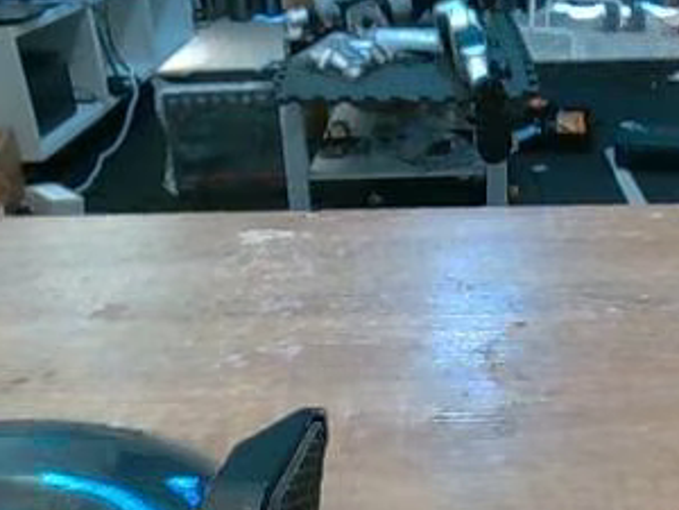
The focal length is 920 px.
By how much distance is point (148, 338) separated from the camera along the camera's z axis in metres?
0.429

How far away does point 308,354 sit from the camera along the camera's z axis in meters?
0.405

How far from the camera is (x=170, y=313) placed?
0.452 metres

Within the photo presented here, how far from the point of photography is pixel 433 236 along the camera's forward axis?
51.3 centimetres

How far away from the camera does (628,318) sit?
412mm

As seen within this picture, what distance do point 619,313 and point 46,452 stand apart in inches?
10.54

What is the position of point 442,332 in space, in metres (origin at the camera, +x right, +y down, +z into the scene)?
(0.047, 0.035, 0.415)

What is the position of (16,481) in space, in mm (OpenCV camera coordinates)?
(-85, 60, 249)

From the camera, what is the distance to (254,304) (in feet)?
1.487

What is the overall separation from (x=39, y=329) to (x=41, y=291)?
42 millimetres

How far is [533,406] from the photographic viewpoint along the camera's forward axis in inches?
13.88

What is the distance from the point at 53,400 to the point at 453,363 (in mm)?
167

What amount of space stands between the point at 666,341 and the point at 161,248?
0.280 meters

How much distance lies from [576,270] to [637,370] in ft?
0.325

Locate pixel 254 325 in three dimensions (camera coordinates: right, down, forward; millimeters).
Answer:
(-39, 33, 433)

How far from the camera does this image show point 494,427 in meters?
0.342

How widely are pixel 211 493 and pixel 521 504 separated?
235 mm

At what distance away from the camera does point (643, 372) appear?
14.51 inches
